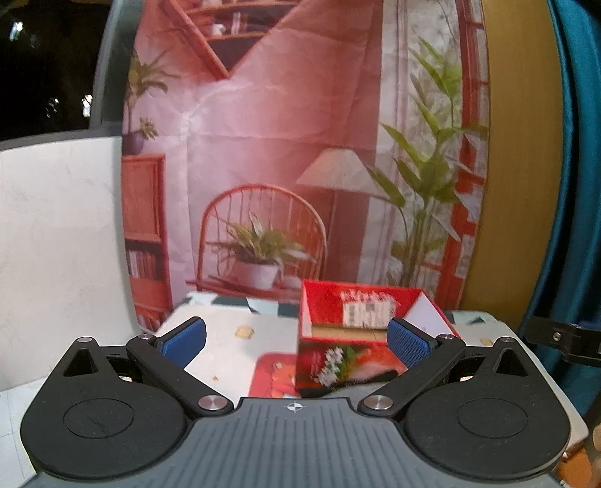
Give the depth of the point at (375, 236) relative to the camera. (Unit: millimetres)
817 mm.
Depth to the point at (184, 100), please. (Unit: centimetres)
I'd estimate 70.7 cm.
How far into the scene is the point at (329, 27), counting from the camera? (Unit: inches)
Looks like 24.4 in.
